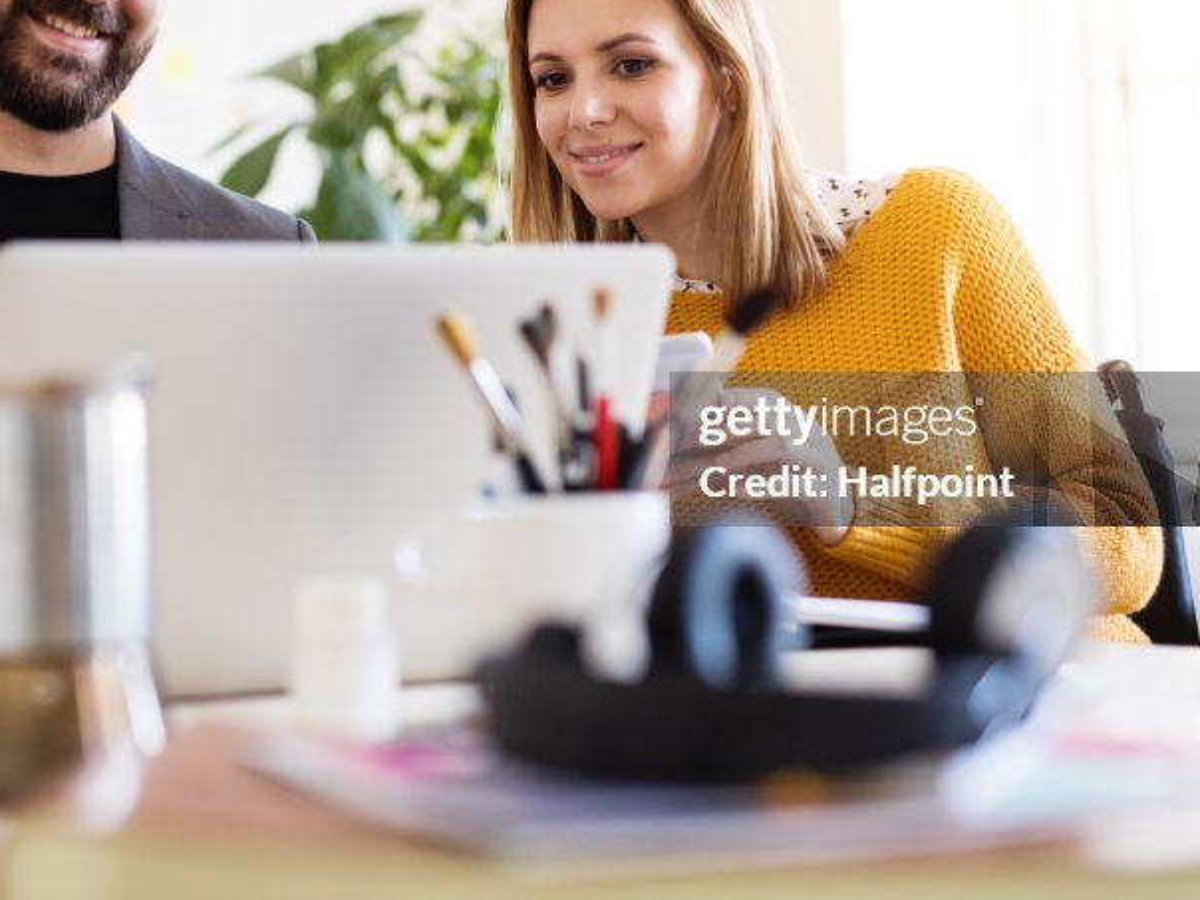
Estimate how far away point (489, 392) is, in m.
1.04
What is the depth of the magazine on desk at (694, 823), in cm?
58.2
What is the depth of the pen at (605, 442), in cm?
106.9
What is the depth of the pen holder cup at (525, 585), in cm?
101.4
